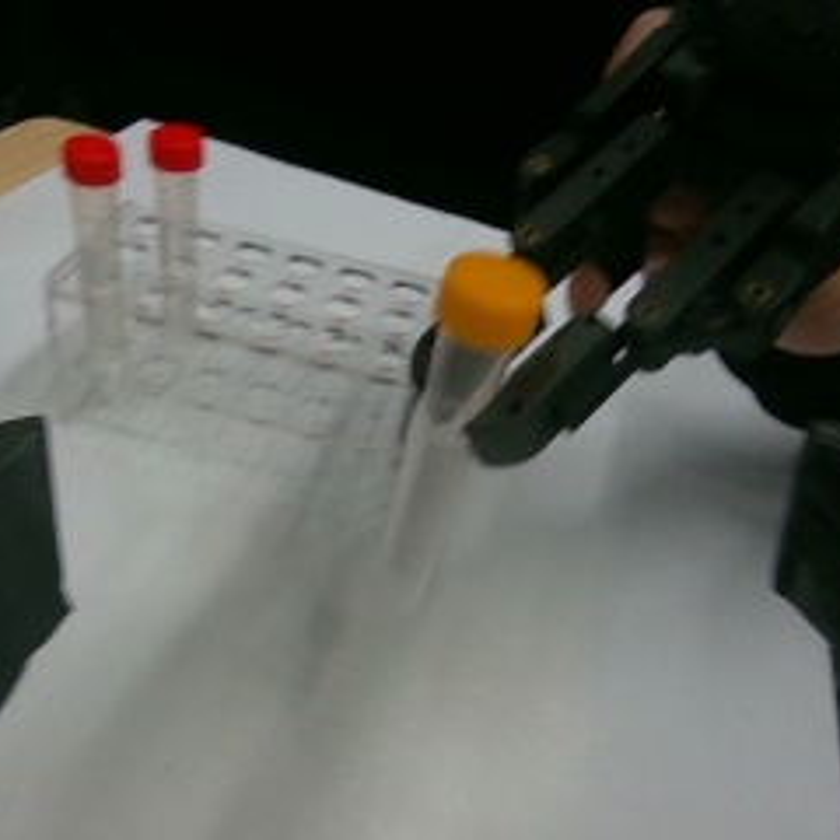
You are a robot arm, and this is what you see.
Width of the orange cap at pixel (491, 288) greater than 0.9cm? (yes/no)

Yes.

